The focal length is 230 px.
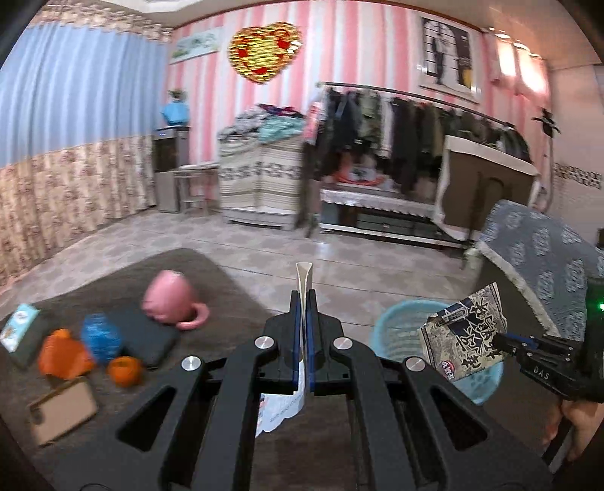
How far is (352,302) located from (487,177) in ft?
4.815

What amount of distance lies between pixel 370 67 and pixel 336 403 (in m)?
2.528

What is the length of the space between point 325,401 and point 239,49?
2952mm

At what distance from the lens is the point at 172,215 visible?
2351 millimetres

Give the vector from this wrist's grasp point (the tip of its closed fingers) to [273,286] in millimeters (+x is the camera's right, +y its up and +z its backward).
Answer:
(-162, -221, -1168)

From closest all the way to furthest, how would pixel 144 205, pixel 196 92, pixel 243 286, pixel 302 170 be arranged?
pixel 243 286 → pixel 302 170 → pixel 196 92 → pixel 144 205

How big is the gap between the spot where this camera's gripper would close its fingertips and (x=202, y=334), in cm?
24.0

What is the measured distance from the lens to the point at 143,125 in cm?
203.5

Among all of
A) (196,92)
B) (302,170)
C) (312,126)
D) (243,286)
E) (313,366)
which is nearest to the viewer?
(313,366)

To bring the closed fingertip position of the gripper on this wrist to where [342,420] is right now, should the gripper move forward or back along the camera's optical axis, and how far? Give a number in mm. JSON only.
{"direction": "forward", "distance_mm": 65}

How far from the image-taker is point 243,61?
6.403 feet

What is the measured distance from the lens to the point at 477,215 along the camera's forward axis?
4.885 ft

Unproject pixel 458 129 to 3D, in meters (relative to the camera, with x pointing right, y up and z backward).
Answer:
(1.294, 0.914, -1.440)

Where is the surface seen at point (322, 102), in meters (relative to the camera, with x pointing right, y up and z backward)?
(0.161, 1.089, -1.615)

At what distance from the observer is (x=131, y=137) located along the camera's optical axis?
192.9 cm

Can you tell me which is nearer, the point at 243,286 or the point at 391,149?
the point at 243,286

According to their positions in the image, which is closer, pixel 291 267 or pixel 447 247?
pixel 291 267

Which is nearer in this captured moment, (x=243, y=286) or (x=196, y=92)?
(x=243, y=286)

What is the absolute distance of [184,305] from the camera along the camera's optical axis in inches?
12.06

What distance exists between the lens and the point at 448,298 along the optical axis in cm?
120.9

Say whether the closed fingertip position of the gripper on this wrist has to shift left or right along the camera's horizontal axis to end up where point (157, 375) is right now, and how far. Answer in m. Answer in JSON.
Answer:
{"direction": "left", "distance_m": 0.183}

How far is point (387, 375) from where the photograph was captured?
0.065 metres

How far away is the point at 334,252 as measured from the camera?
1.742 meters

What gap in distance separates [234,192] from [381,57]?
199.8cm

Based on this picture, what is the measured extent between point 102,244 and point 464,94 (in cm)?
384.2

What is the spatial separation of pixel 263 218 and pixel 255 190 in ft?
0.879

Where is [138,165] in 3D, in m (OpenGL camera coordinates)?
(-1.919, 0.879, -2.154)
